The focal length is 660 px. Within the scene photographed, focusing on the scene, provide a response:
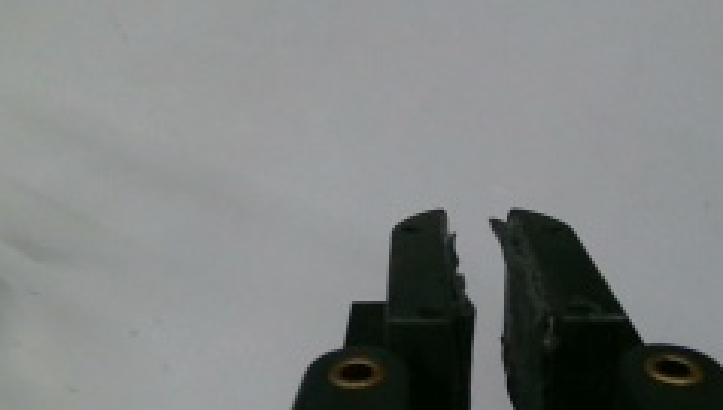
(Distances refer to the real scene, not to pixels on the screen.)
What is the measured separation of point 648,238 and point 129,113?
249 mm

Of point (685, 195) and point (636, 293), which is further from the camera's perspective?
point (685, 195)

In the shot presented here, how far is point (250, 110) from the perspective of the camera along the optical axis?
320 millimetres

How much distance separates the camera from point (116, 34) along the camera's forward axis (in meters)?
0.386

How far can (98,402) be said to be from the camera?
0.236 m

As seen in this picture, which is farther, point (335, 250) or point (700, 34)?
point (700, 34)

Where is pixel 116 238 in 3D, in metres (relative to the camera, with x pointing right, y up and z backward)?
(-0.101, -0.014, -0.285)

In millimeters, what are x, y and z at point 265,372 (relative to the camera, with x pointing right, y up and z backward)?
(-32, -58, -230)

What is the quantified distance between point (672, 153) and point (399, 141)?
11.3 cm

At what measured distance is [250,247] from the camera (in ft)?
0.875

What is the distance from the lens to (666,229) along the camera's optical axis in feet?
0.761

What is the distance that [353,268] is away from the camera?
0.250 m

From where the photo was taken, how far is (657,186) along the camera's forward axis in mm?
245

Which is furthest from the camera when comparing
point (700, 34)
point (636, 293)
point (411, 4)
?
point (411, 4)

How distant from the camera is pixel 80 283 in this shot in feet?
0.895

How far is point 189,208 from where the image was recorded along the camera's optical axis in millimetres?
287

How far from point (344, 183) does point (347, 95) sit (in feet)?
0.181

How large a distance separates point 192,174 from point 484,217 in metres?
0.132

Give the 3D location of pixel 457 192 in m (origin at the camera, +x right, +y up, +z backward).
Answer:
(0.039, 0.005, -0.262)

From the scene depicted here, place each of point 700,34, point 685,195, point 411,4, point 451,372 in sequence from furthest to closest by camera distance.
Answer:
point 411,4
point 700,34
point 685,195
point 451,372

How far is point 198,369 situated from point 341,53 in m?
0.173

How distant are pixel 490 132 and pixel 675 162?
0.250 feet

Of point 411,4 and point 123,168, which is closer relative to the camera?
point 123,168
